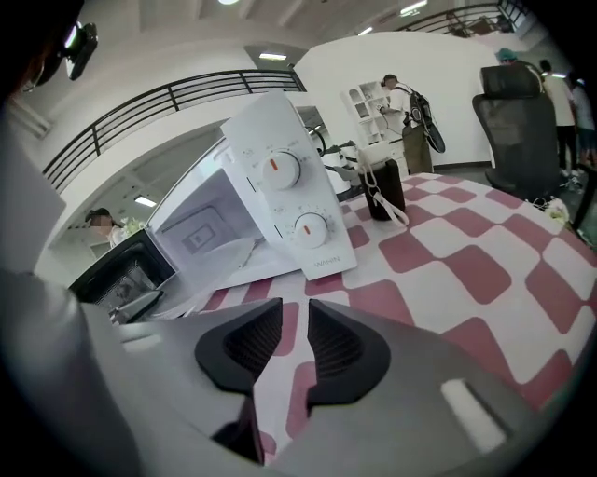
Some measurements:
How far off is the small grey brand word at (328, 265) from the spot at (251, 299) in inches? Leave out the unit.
6.6
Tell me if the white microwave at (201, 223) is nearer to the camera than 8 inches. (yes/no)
No
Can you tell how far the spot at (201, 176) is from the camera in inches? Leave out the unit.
6.9
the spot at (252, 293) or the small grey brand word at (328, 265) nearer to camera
small grey brand word at (328, 265)
